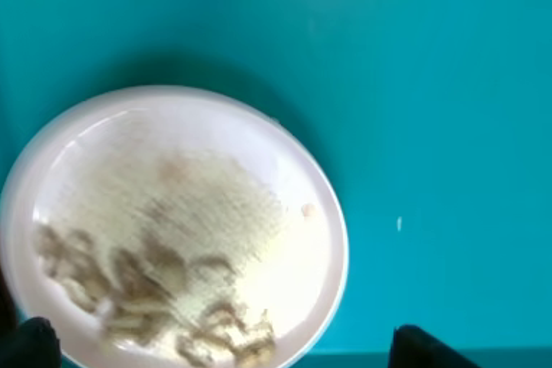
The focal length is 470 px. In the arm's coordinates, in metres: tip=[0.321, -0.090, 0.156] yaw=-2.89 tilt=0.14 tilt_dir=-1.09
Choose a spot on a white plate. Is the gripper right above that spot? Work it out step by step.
White plate: at (192, 120)
Going straight down, the gripper lands at: (232, 148)
Error right in the image ≈ -0.021 m
Error up in the image ≈ 0.015 m
Image right, in the arm's axes = (cos(yaw), sin(yaw)) = (cos(-2.89), sin(-2.89)) = (-0.969, -0.249)
Image up, in the arm's axes = (-sin(yaw), cos(yaw)) = (0.249, -0.969)
Move = error right × image right + error up × image up = -0.021 × (-0.969, -0.249) + 0.015 × (0.249, -0.969) = (0.024, -0.009) m
Target = tip + move = (0.321, -0.090) + (0.024, -0.009) = (0.345, -0.099) m
Length of the move = √(0.024² + (-0.009)²) = 0.026 m
Lined up (within 0.02 m)? 0.026 ≥ 0.02, so no
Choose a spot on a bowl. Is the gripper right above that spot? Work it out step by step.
Bowl: at (84, 191)
Going straight down, the gripper lands at: (232, 148)
Error right in the image ≈ -0.081 m
Error up in the image ≈ -0.027 m
Image right, in the arm's axes = (cos(yaw), sin(yaw)) = (cos(-2.89), sin(-2.89)) = (-0.969, -0.249)
Image up, in the arm's axes = (-sin(yaw), cos(yaw)) = (0.249, -0.969)
Move = error right × image right + error up × image up = -0.081 × (-0.969, -0.249) + (-0.027) × (0.249, -0.969) = (0.072, 0.046) m
Target = tip + move = (0.321, -0.090) + (0.072, 0.046) = (0.393, -0.044) m
Length of the move = √(0.072² + 0.046²) = 0.085 m
Lined up (within 0.02 m)? 0.085 ≥ 0.02, so no
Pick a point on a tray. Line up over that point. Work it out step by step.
Tray: at (456, 46)
Going straight down, the gripper lands at: (232, 148)
Error right in the image ≈ 0.109 m
Error up in the image ≈ 0.052 m
Image right, in the arm's axes = (cos(yaw), sin(yaw)) = (cos(-2.89), sin(-2.89)) = (-0.969, -0.249)
Image up, in the arm's axes = (-sin(yaw), cos(yaw)) = (0.249, -0.969)
Move = error right × image right + error up × image up = 0.109 × (-0.969, -0.249) + 0.052 × (0.249, -0.969) = (-0.093, -0.078) m
Target = tip + move = (0.321, -0.090) + (-0.093, -0.078) = (0.228, -0.168) m
Length of the move = √((-0.093)² + (-0.078)²) = 0.121 m
Lined up already (within 0.02 m)? 0.121 ≥ 0.02, so no
